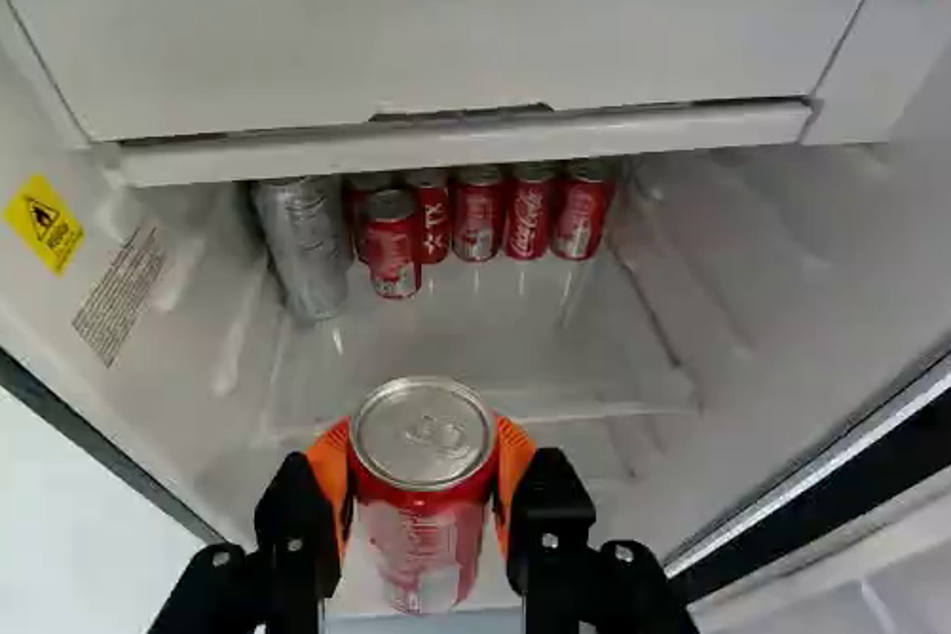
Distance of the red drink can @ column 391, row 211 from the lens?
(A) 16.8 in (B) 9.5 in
A
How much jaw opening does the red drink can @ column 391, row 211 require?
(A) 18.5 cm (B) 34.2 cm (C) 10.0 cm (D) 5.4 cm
D
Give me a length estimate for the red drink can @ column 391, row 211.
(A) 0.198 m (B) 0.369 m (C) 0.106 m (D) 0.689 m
C
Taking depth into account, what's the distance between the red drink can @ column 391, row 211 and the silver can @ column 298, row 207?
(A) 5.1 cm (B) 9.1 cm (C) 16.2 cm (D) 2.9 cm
B
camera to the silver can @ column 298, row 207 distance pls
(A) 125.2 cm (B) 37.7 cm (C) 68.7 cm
B
